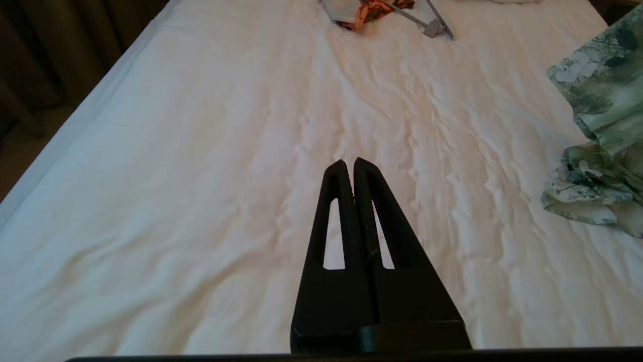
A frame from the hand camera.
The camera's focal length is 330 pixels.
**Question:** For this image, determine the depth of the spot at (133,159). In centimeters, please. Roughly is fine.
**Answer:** Estimated at 45 centimeters.

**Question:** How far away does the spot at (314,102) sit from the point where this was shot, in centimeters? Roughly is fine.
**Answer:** I'd say 58 centimeters.

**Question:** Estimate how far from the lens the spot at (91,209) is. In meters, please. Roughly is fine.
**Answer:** I'd say 0.39 meters.

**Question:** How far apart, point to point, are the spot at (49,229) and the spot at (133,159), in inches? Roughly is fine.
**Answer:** About 5 inches apart.

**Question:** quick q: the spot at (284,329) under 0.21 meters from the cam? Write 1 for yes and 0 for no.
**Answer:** 0

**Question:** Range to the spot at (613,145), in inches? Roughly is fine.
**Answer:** Around 16 inches.

